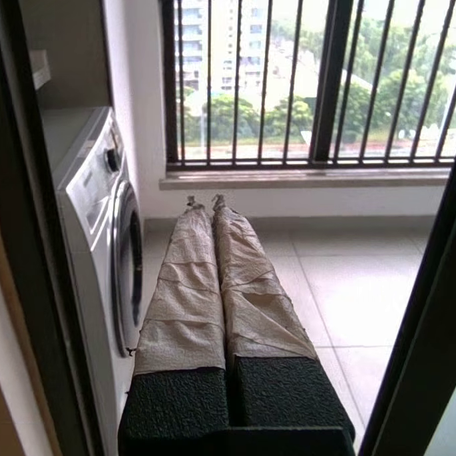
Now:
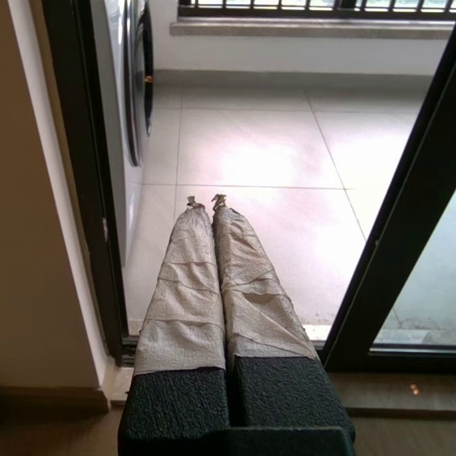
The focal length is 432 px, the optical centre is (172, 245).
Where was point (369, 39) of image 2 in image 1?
[344, 188]
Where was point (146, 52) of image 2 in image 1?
[135, 240]
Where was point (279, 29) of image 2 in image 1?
[260, 182]
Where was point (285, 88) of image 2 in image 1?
[269, 234]
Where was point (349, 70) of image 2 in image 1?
[329, 213]
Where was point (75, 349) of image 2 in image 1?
out of view
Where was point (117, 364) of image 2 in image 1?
out of view
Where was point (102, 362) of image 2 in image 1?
out of view
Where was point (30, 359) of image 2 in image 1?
out of view
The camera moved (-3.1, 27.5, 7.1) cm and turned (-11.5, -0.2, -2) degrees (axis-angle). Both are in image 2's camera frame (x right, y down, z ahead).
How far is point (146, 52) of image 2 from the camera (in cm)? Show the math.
In image 1: (135, 240)
Lens distortion: small
Without the rotation = (135, 240) rotated by (11.5, 0.2, 2) degrees = (137, 151)
Disparity in y = 151 - 52 = 99 px
Pixels from centre = 151 - 245 = -94 px
Depth = (focal length * move down - pixels from centre * move ahead) / disparity = (432 * 27.5 - (-94) * 7.1) / 99 = (11880 - (-667.4)) / 99 = 12547.4 / 99 = 126.7 cm
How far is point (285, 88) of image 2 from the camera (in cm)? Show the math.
In image 1: (269, 234)
Lens distortion: small
Without the rotation = (269, 234) rotated by (11.5, 0.2, 2) degrees = (275, 149)
Disparity in y = 149 - 88 = 61 px
Pixels from centre = 149 - 245 = -96 px
Depth = (focal length * move down - pixels from centre * move ahead) / disparity = (432 * 27.5 - (-96) * 7.1) / 61 = (11880 - (-681.6)) / 61 = 12561.6 / 61 = 205.9 cm
